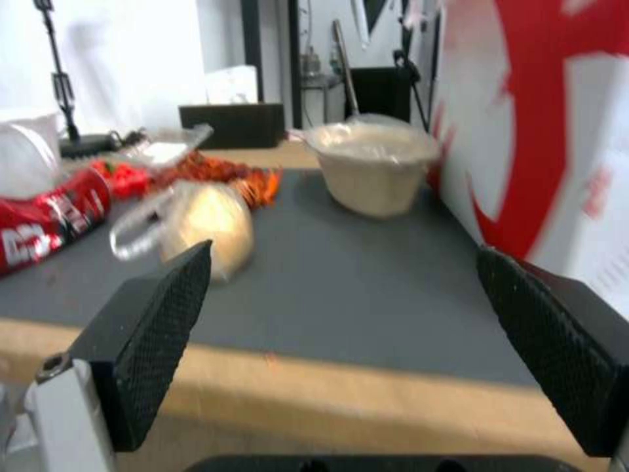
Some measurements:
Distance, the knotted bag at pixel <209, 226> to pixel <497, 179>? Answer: 23.9 cm
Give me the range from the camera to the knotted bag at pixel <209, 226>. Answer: 27.0 cm
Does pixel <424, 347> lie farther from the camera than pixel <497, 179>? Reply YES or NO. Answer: NO
